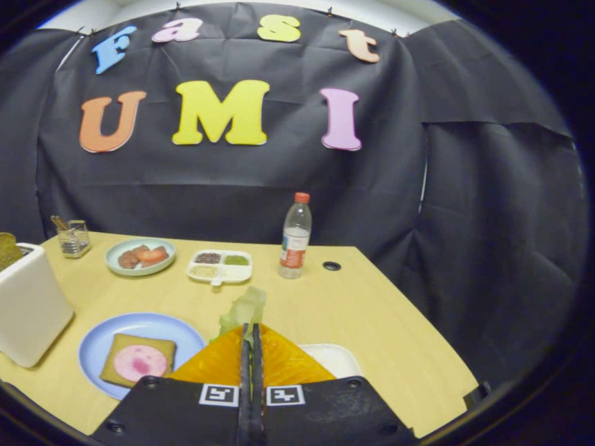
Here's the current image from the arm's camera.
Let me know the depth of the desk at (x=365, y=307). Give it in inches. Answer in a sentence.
The desk at (x=365, y=307) has a depth from the camera of 18.4 inches.

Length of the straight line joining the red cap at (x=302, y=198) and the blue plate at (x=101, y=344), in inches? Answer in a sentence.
The estimated distance from the blue plate at (x=101, y=344) to the red cap at (x=302, y=198) is 20.6 inches.

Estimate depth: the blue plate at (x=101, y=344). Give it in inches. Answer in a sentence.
The z-distance from the camera to the blue plate at (x=101, y=344) is 7.3 inches.

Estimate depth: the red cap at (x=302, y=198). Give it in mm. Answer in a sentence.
In this image, the depth of the red cap at (x=302, y=198) is roughly 510 millimetres.

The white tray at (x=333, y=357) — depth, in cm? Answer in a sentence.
The distance between the lens and the white tray at (x=333, y=357) is 28.8 centimetres.

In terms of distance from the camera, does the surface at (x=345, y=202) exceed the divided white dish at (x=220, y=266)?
yes

